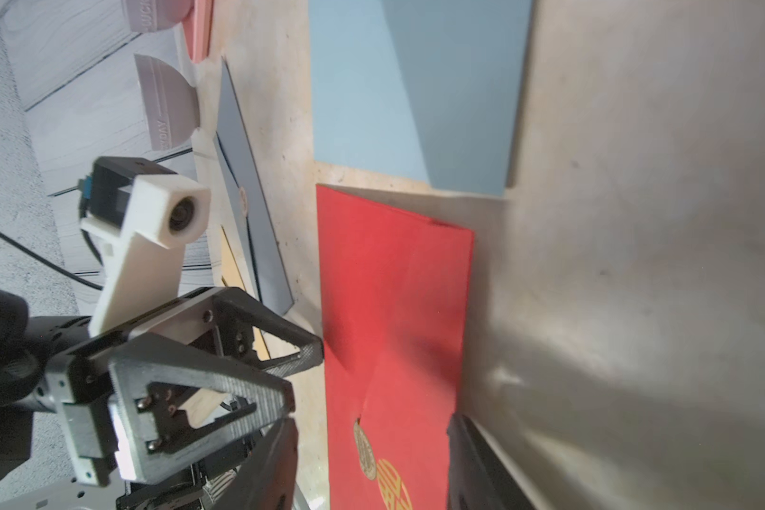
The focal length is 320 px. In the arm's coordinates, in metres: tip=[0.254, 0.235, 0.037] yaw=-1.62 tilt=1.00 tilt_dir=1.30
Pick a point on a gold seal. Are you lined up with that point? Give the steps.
Gold seal: pixel (365, 453)
Spot straight below the gripper: (428, 396)
Gap right in the picture ≈ -0.040 m
Gap up in the picture ≈ -0.059 m
Picture right, in the arm's axes = (cos(yaw), sin(yaw)) = (cos(-1.62), sin(-1.62)) = (-0.049, -0.999)
Picture up, in the arm's axes = (-sin(yaw), cos(yaw)) = (0.999, -0.049)
Move = gap right × picture right + gap up × picture up = -0.040 × (-0.049, -0.999) + (-0.059) × (0.999, -0.049) = (-0.057, 0.043) m
Target = tip + move = (0.254, 0.235) + (-0.057, 0.043) = (0.197, 0.278) m
Distance to move = √((-0.057)² + 0.043²) = 0.071 m
Lined up (within 0.02 m)? 0.071 ≥ 0.02, so no
